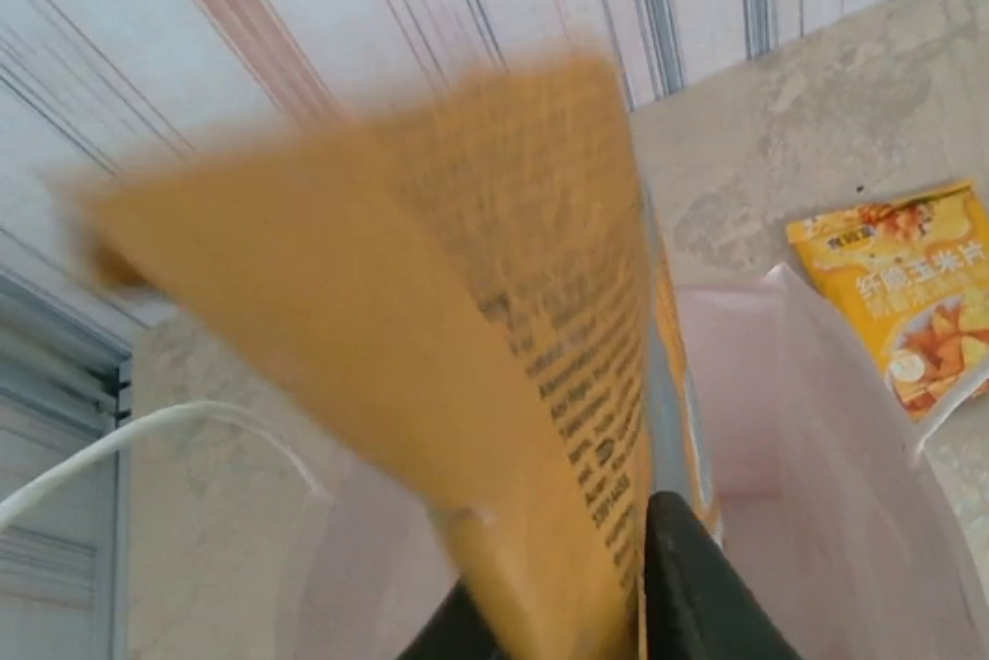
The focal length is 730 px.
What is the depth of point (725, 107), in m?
0.607
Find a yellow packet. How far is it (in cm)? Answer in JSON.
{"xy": [921, 271], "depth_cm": 46.9}
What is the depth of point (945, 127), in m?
0.546
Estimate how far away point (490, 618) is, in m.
0.061
